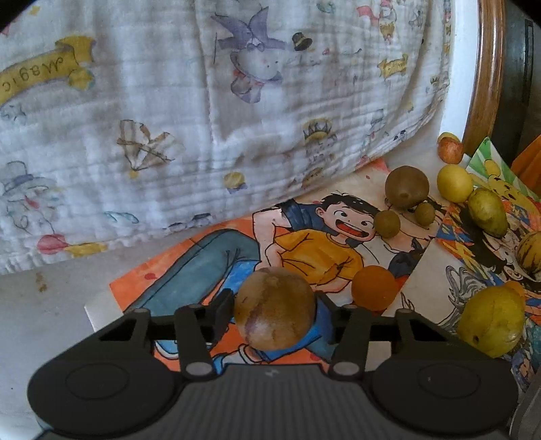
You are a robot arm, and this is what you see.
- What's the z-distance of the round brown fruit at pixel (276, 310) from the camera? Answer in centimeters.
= 12
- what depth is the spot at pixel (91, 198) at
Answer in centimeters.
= 11
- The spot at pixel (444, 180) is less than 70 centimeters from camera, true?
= Yep
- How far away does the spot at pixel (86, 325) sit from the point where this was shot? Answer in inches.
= 5
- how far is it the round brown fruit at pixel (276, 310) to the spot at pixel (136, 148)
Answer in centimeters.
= 11
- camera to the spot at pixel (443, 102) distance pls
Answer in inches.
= 18
